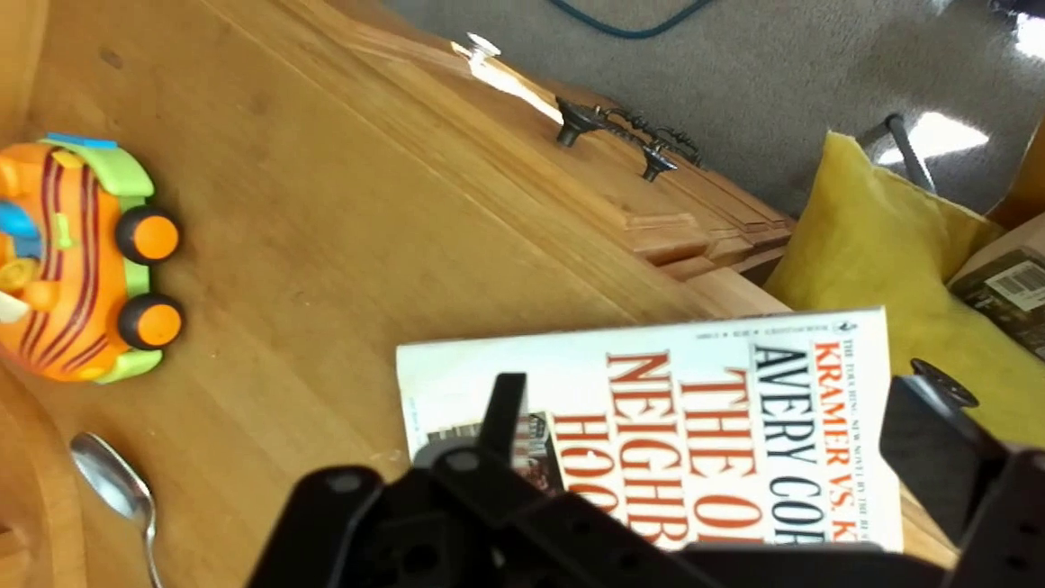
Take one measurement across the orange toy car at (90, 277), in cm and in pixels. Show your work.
Actual size ~ 11.6 cm
Opposite edges: (90, 140), (90, 380)
Size in pixels = 380 - 140 = 240 px
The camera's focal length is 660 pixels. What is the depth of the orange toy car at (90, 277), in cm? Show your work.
Depth = focal length * actual size / size in pixels = 660 * 11.6 / 240 = 31.9 cm
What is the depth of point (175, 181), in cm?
33.2
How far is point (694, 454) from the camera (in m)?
0.215
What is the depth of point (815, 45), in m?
0.881
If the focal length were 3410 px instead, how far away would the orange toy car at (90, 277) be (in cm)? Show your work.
Depth = focal length * actual size / size in pixels = 3410 * 11.6 / 240 = 164.8 cm
